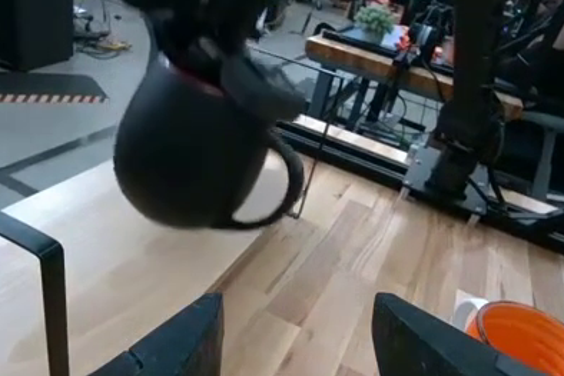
Q1. If the dark mug @ (195,150) stays put and the orange mug @ (538,348) is nudged so they separate, which way is the orange mug @ (538,348) nudged, left or right, as the camera sees it?
A1. right

Q2. If pixel rows were numbered from the bottom of the photo upward, which of the dark mug @ (195,150) or the orange mug @ (538,348) would sit on a higher-numbered row?
A2. the dark mug

Q3. Asked to hand over the left-hand one of the two as seen in the picture, which would you give, the orange mug @ (538,348) or the dark mug @ (195,150)?
A3. the dark mug

Q4. Would the dark mug @ (195,150) have a bigger row number than the orange mug @ (538,348) in an image array where row 0 is the top?
A4. no

